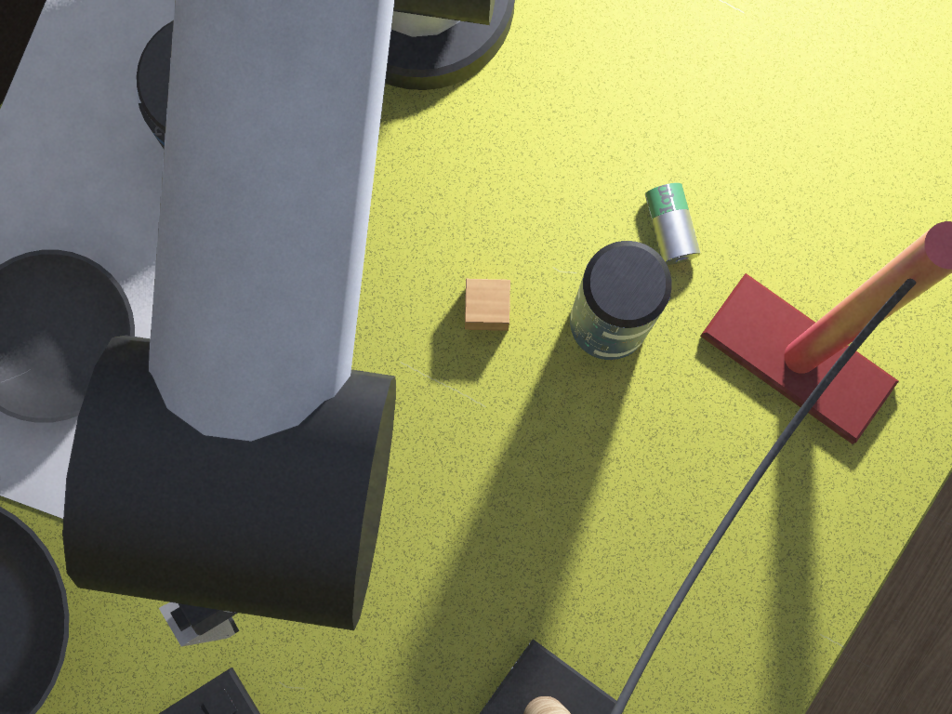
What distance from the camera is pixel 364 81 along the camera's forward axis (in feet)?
1.806

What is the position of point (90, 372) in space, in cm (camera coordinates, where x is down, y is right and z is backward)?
(1.0, -25.7, -107.4)

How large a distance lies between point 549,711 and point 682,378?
0.281m

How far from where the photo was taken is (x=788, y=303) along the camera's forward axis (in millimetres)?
1076

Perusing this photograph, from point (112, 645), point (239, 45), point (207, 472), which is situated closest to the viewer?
point (239, 45)

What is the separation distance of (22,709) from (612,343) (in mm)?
439

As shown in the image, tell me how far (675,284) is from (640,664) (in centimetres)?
39.6

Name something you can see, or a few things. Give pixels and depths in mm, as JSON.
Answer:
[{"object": "cube", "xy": [487, 304], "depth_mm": 1058}, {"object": "battery", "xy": [672, 223], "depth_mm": 1071}]

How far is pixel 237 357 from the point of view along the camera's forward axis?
0.565 meters

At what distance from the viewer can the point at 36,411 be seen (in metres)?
1.056

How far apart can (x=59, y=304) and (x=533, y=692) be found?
40.6 cm

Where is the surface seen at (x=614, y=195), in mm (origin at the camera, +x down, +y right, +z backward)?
(-110, 95, -1100)

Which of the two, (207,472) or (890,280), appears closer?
(207,472)

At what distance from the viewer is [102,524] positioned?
57.6 cm

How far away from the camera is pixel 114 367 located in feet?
1.932

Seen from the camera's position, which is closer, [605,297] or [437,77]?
[605,297]

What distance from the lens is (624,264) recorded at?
0.956 meters

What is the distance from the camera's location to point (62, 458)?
1.070 metres
